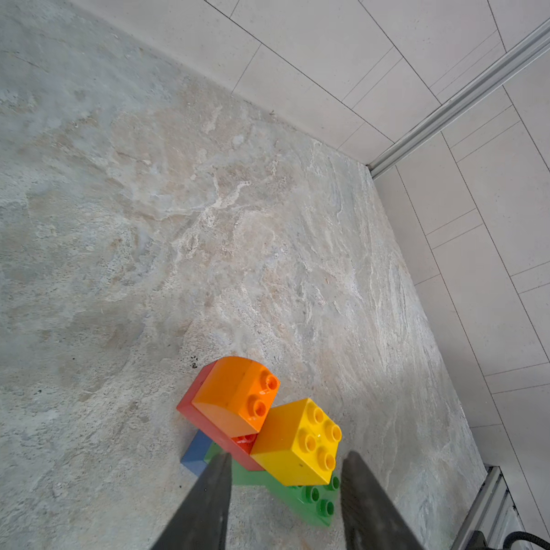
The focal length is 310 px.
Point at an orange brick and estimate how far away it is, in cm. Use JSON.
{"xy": [233, 399], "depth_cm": 16.0}
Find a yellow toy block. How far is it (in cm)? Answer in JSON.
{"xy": [298, 438], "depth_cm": 16.3}
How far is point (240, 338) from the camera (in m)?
0.33
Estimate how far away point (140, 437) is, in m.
0.23
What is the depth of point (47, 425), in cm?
19.8
